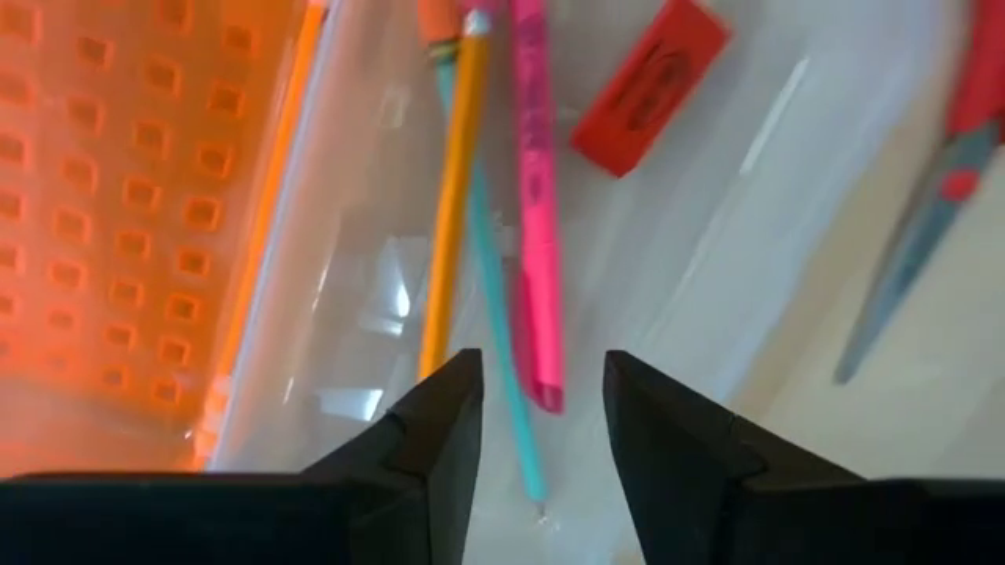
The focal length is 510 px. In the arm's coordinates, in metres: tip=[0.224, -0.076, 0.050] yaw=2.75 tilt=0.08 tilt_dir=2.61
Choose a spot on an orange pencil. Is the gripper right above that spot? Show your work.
Orange pencil: pixel (453, 220)
Spot straight below the gripper: (525, 286)
Offset right in the image ~ -0.021 m
Offset up in the image ~ 0.023 m
Image right, in the arm's axes = (cos(yaw), sin(yaw)) = (cos(2.75), sin(2.75)) = (-0.924, 0.382)
Image up, in the arm's axes = (-sin(yaw), cos(yaw)) = (-0.382, -0.924)
Move = offset right * image right + offset up * image up = -0.021 * (-0.924, 0.382) + 0.023 * (-0.382, -0.924) = (0.011, -0.029) m
New position = tip + move = (0.224, -0.076) + (0.011, -0.029) = (0.235, -0.105) m
Length of the move = sqrt(0.011**2 + (-0.029)**2) = 0.031 m
Lined up (within 0.02 m)? 0.031 >= 0.02, so no
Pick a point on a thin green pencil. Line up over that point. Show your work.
Thin green pencil: pixel (512, 386)
Spot straight below the gripper: (525, 286)
Offset right in the image ~ -0.003 m
Offset up in the image ~ -0.046 m
Image right, in the arm's axes = (cos(yaw), sin(yaw)) = (cos(2.75), sin(2.75)) = (-0.924, 0.382)
Image up, in the arm's axes = (-sin(yaw), cos(yaw)) = (-0.382, -0.924)
Move = offset right * image right + offset up * image up = -0.003 * (-0.924, 0.382) + (-0.046) * (-0.382, -0.924) = (0.020, 0.041) m
New position = tip + move = (0.224, -0.076) + (0.020, 0.041) = (0.244, -0.035) m
Length of the move = sqrt(0.020**2 + 0.041**2) = 0.046 m
Lined up already (within 0.02 m)? 0.046 >= 0.02, so no
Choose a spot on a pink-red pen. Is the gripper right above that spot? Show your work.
Pink-red pen: pixel (534, 204)
Spot straight below the gripper: (525, 286)
Offset right in the image ~ 0.004 m
Offset up in the image ~ 0.025 m
Image right, in the arm's axes = (cos(yaw), sin(yaw)) = (cos(2.75), sin(2.75)) = (-0.924, 0.382)
Image up, in the arm's axes = (-sin(yaw), cos(yaw)) = (-0.382, -0.924)
Move = offset right * image right + offset up * image up = 0.004 * (-0.924, 0.382) + 0.025 * (-0.382, -0.924) = (-0.013, -0.022) m
New position = tip + move = (0.224, -0.076) + (-0.013, -0.022) = (0.211, -0.098) m
Length of the move = sqrt((-0.013)**2 + (-0.022)**2) = 0.026 m
Lined up (within 0.02 m)? 0.026 >= 0.02, so no
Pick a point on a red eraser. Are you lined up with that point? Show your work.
Red eraser: pixel (650, 87)
Spot straight below the gripper: (525, 286)
Offset right in the image ~ 0.036 m
Offset up in the image ~ 0.058 m
Image right, in the arm's axes = (cos(yaw), sin(yaw)) = (cos(2.75), sin(2.75)) = (-0.924, 0.382)
Image up, in the arm's axes = (-sin(yaw), cos(yaw)) = (-0.382, -0.924)
Move = offset right * image right + offset up * image up = 0.036 * (-0.924, 0.382) + 0.058 * (-0.382, -0.924) = (-0.055, -0.040) m
New position = tip + move = (0.224, -0.076) + (-0.055, -0.040) = (0.169, -0.116) m
Length of the move = sqrt((-0.055)**2 + (-0.040)**2) = 0.068 m
Lined up (within 0.02 m)? 0.068 >= 0.02, so no
